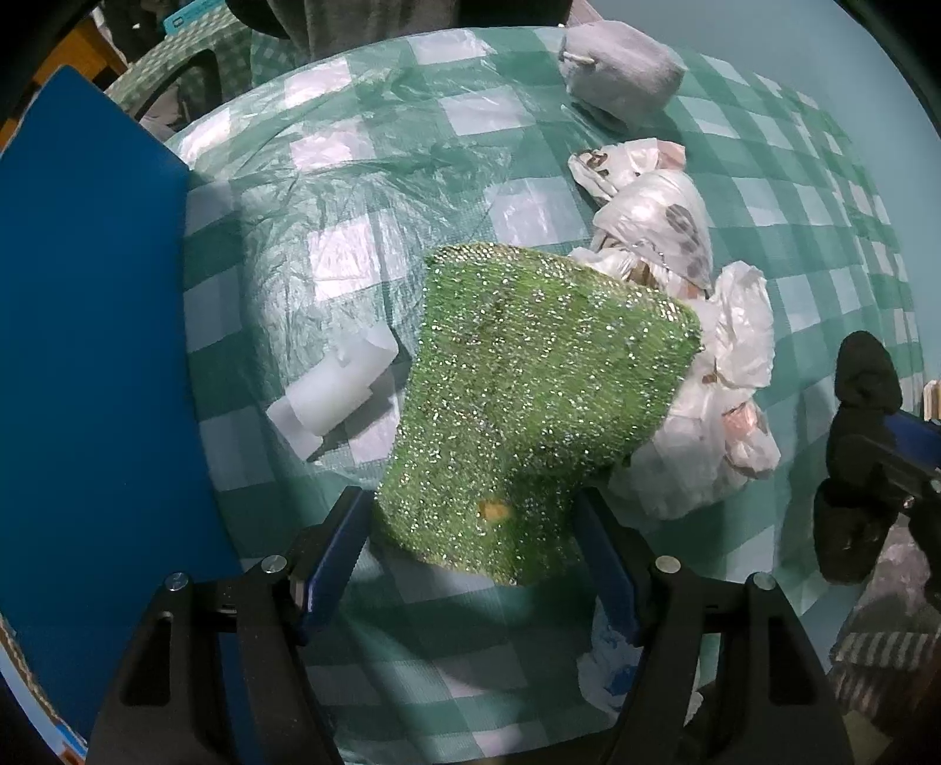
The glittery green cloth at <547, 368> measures 2.7 inches across.
